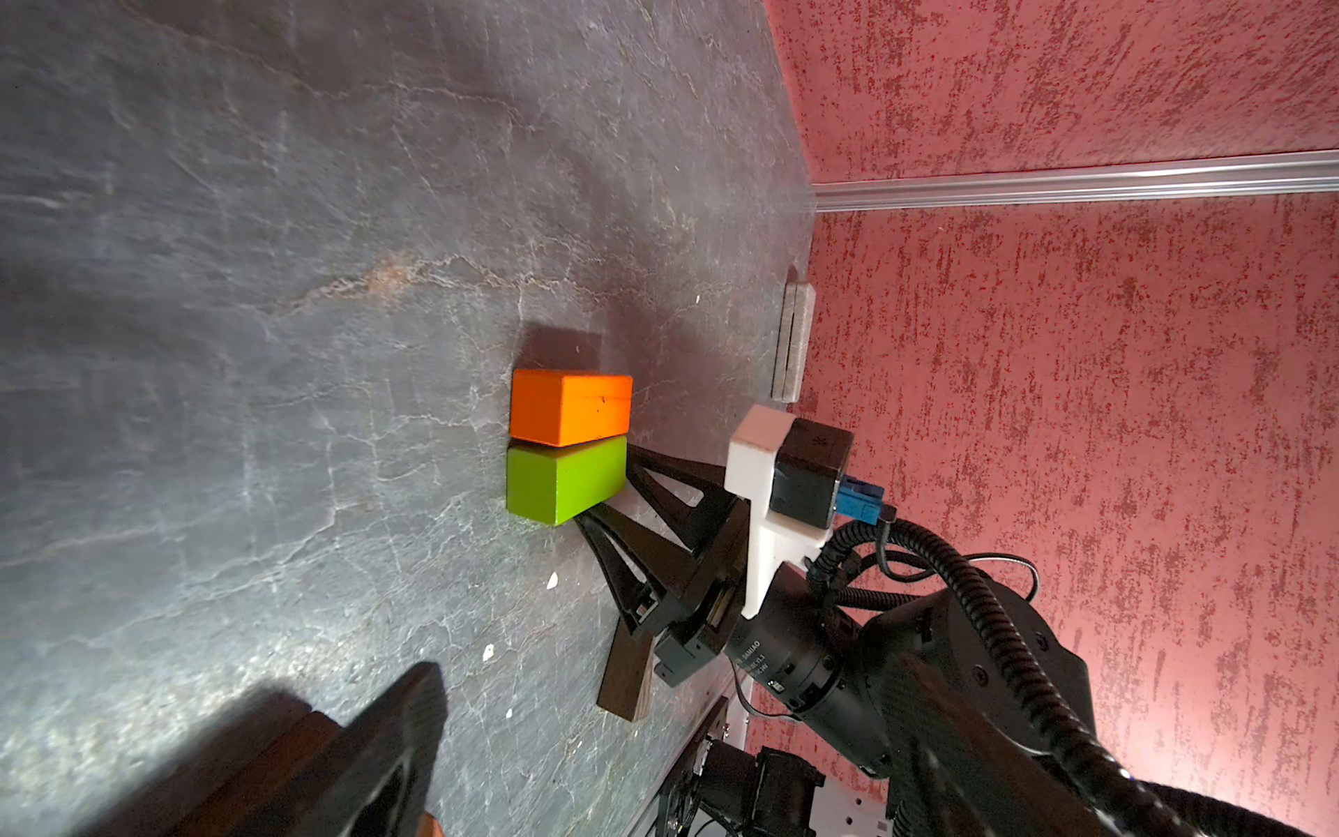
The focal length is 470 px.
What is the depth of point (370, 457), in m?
0.160
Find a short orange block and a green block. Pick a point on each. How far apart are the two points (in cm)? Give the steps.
Short orange block: at (569, 408), depth ≈ 20.6 cm
Green block: at (560, 480), depth ≈ 20.8 cm
Offset in the image plane ≈ 3.0 cm
Depth offset = 20.8 - 20.6 = 0.2 cm
Straight-line distance = sqrt(offset in the image plane^2 + depth offset^2) = sqrt(3.0^2 + 0.2^2) = 3.0 cm
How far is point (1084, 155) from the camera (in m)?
0.644
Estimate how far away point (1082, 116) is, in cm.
56.9
